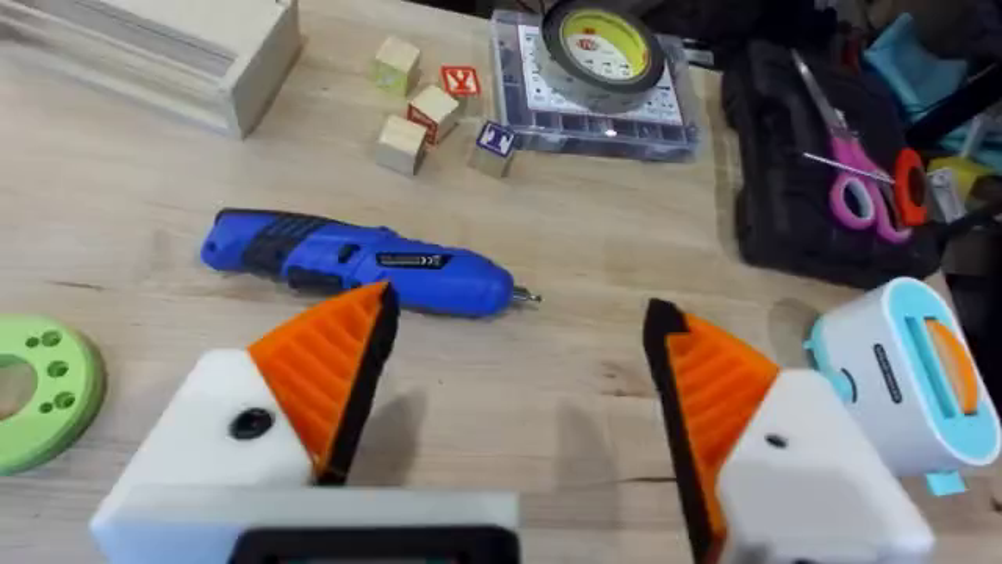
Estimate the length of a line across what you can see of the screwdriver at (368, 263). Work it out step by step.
Real span ~ 22.2 cm
Edges: (206, 235), (530, 292)
Span in the image = sqrt((530 - 206)**2 + (292 - 235)**2) = 329 px
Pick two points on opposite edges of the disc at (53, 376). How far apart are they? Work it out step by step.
Real span ~ 7.7 cm
Edges: (53, 320), (53, 456)
Span in the image = 456 - 320 = 136 px
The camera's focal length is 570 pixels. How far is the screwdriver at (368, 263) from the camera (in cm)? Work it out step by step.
Depth = focal length * real span / span in the image = 570 * 22.2 / 329 = 38.5 cm
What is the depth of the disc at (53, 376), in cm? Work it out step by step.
Depth = focal length * real span / span in the image = 570 * 7.7 / 136 = 32.3 cm
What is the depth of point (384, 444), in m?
0.370
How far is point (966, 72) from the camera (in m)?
1.722
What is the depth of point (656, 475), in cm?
40.8
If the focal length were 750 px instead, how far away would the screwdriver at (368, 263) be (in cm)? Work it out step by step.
Depth = focal length * real span / span in the image = 750 * 22.2 / 329 = 50.6 cm
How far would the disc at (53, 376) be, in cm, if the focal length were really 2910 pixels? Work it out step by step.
Depth = focal length * real span / span in the image = 2910 * 7.7 / 136 = 164.8 cm
